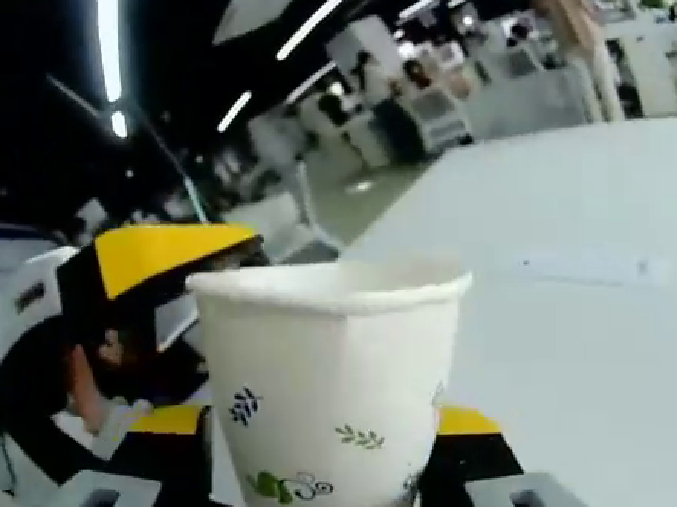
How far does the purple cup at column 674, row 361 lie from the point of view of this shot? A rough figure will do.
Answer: I don't see the purple cup anywhere in the frame.
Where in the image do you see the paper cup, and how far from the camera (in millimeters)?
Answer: column 327, row 400, 50 mm
